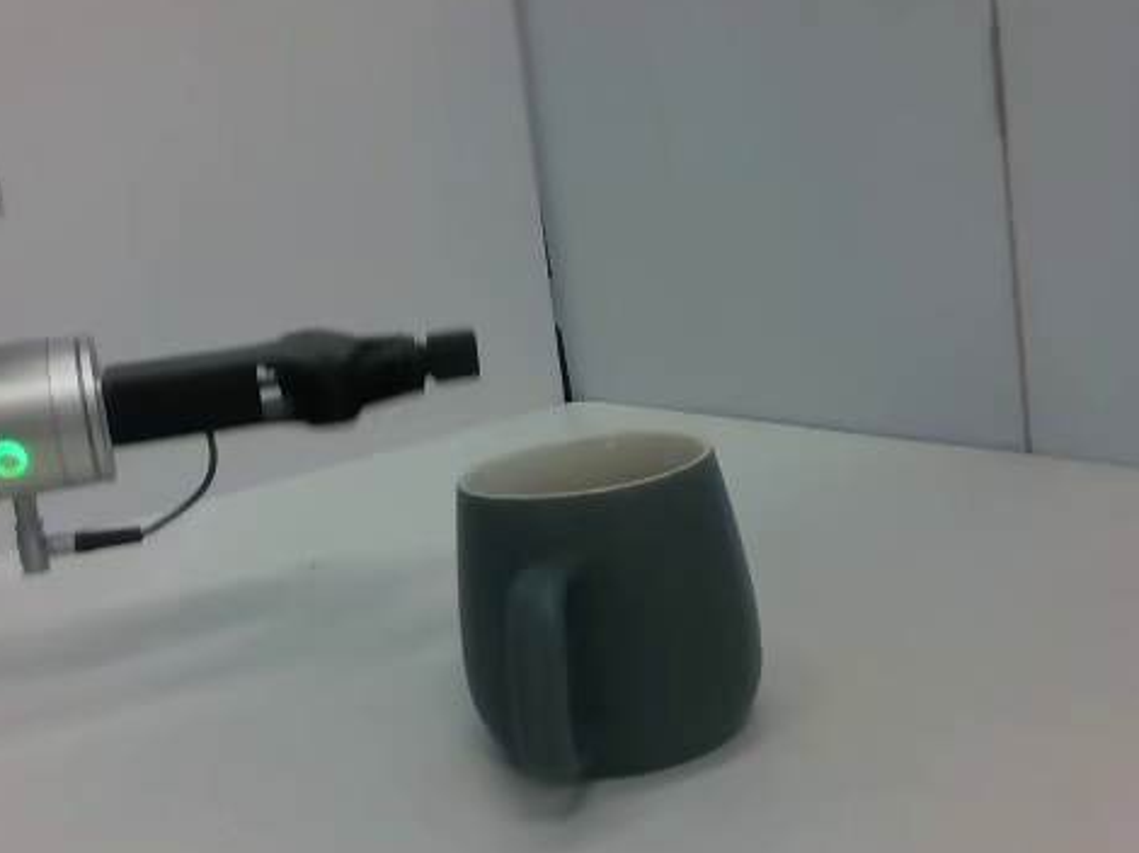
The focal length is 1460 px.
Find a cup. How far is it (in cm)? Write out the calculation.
Location: (604, 592)
Opposite edges: (462, 627), (750, 586)
Apparent span = √((750 − 462)² + (627 − 586)²) = 291 px
True span ≈ 9.0 cm
Distance from the camera = focal length × true span ÷ apparent span = 1460 × 9.0 ÷ 291 = 45.2 cm
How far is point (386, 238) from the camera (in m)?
0.958
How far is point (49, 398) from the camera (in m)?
0.528
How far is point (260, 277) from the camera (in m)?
0.914
